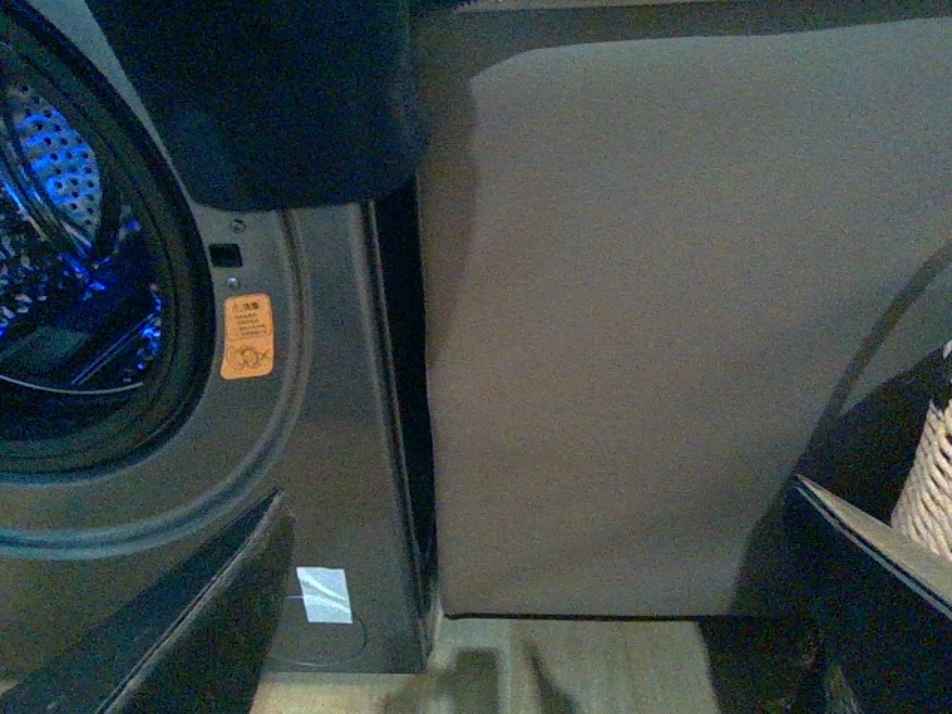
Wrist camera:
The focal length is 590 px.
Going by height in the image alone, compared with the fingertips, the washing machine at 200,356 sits higher.
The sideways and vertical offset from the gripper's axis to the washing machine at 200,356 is 20 centimetres to the left and 13 centimetres down.
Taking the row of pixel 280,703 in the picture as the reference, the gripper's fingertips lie above it.
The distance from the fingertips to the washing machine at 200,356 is 38 centimetres.
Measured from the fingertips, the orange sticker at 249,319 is 34 centimetres away.
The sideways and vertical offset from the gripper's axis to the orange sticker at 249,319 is 16 centimetres to the left and 10 centimetres down.
